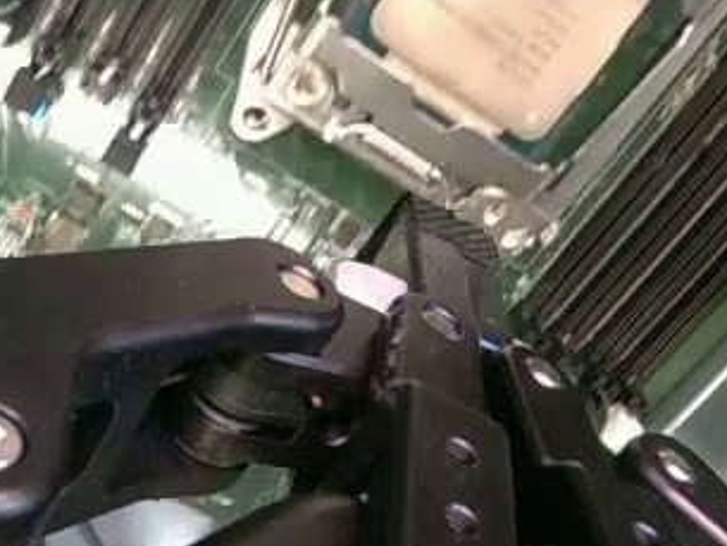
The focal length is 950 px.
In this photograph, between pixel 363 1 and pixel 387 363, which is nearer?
pixel 387 363

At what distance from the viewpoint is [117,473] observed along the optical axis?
106 mm

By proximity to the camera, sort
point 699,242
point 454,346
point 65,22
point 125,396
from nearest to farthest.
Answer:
point 125,396 → point 454,346 → point 65,22 → point 699,242

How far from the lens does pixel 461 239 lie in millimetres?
164

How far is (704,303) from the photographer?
21.8 centimetres

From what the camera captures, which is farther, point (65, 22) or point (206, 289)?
point (65, 22)

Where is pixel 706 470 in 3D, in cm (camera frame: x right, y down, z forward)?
(4.6, 2.7, 12.5)

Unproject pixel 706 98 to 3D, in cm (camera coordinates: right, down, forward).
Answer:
(7.1, -3.6, 19.7)

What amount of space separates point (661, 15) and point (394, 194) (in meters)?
0.065

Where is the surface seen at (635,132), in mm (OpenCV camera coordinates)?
(58, -30, 201)

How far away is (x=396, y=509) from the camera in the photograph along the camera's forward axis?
0.082 metres

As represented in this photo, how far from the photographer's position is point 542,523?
10.5 cm

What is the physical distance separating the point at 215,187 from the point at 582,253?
0.082m

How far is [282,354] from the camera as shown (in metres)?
0.111

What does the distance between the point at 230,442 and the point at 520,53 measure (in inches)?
4.26

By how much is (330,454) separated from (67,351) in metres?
0.043

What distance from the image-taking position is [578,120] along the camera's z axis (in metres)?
0.198

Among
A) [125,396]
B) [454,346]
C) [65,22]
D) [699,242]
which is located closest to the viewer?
[125,396]

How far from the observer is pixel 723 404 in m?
0.217

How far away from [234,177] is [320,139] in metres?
0.020

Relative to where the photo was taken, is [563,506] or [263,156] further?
[263,156]

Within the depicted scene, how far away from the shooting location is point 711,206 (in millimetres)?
209

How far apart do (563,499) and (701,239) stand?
124 millimetres
